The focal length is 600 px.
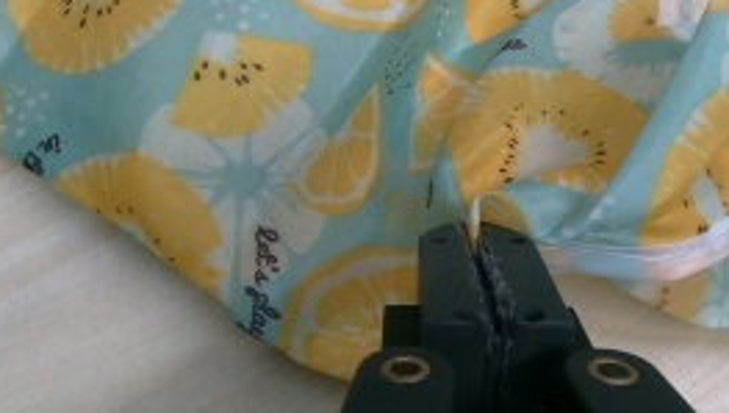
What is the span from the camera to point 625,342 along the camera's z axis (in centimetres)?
13.1

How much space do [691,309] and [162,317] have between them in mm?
119

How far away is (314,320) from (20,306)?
0.065 meters

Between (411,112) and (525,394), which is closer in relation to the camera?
(525,394)

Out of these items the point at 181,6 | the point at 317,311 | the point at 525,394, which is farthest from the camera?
the point at 181,6

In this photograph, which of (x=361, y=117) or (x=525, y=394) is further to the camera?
(x=361, y=117)

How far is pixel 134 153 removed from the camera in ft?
0.404

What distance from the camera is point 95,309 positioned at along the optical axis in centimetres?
13.3

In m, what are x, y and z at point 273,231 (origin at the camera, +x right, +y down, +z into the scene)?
(-0.019, 0.005, 0.126)

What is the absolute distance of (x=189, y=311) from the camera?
13.0 cm

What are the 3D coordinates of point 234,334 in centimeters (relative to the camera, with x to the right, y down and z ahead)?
(-2.6, 2.6, 12.3)

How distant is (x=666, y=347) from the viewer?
135mm

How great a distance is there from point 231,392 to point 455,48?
0.334 ft

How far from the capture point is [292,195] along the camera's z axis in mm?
131

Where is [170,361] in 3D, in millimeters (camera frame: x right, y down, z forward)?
(-41, 33, 130)

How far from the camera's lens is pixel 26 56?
0.429 ft

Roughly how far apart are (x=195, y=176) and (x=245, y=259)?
0.020 m

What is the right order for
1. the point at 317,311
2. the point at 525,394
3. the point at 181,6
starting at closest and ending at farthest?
the point at 525,394 < the point at 317,311 < the point at 181,6

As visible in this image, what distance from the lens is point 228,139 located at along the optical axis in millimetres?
131

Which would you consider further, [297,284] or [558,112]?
[558,112]

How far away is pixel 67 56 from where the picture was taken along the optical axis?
0.130m

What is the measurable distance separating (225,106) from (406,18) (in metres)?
0.057
